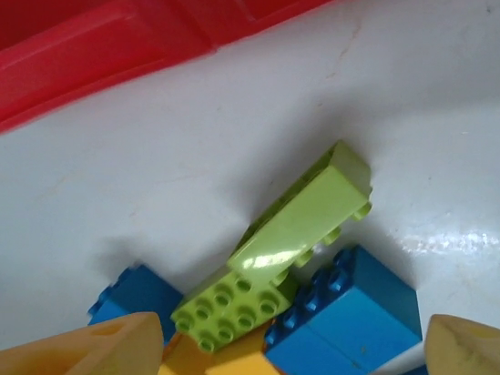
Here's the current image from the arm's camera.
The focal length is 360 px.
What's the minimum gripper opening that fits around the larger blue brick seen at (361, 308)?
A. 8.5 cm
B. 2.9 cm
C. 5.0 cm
C. 5.0 cm
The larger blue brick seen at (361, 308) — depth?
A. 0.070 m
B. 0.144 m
B. 0.144 m
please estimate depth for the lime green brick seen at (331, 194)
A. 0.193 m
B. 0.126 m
B. 0.126 m
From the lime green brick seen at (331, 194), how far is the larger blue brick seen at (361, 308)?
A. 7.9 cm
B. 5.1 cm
B. 5.1 cm
